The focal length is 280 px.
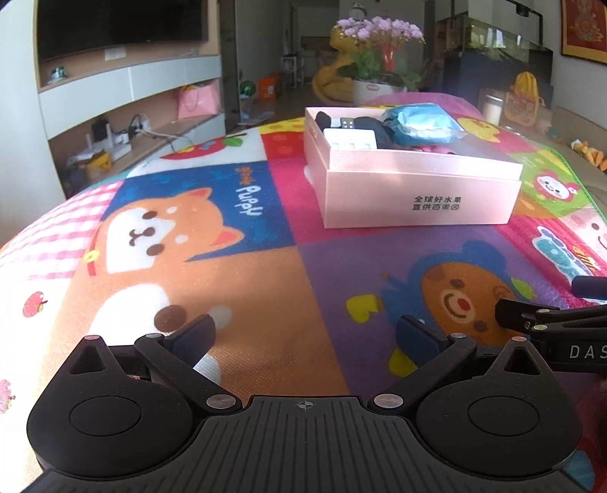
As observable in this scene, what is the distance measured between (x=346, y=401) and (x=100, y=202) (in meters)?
0.339

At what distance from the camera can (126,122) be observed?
1385mm

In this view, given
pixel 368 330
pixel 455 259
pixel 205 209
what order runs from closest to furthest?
1. pixel 368 330
2. pixel 455 259
3. pixel 205 209

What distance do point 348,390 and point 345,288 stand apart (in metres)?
0.069

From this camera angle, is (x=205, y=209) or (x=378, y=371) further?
(x=205, y=209)

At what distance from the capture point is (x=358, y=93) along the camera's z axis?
1090 millimetres

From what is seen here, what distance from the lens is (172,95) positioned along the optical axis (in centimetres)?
172.5

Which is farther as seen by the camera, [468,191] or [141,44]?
[141,44]

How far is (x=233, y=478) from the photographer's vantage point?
37 mm

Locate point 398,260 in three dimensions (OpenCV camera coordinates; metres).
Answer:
(0.067, 0.007, 0.197)

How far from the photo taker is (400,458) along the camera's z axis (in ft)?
0.136

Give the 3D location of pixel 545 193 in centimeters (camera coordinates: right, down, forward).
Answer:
(40.0, -9.4, 33.7)

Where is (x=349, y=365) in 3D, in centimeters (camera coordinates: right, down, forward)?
(2.3, 5.7, 13.4)

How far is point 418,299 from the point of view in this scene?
0.550 feet

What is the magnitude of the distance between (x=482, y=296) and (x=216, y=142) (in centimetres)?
39.9

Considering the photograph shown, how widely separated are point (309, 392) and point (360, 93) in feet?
4.080

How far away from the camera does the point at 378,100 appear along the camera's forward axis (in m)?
0.778

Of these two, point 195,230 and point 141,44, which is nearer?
point 195,230

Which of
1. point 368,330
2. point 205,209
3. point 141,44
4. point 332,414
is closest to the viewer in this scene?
point 332,414

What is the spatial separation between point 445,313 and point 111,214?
318 millimetres

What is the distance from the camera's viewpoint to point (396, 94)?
2.458 feet

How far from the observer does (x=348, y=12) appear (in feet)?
12.664

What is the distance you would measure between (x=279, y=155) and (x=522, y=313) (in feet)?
1.090
